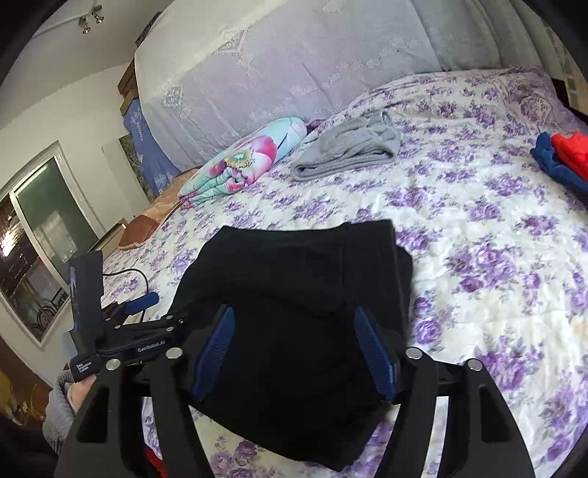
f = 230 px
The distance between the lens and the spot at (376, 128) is 0.41 m.
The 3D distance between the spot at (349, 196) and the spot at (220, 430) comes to 0.33 m.
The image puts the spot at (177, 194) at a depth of 0.91 m.
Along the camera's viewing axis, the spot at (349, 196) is 0.34 m out.
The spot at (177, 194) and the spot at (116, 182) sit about 1.07 m from each other.
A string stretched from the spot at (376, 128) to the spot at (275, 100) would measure 0.56 m.
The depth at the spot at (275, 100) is 0.78 m.
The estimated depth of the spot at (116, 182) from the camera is 1.36 m.
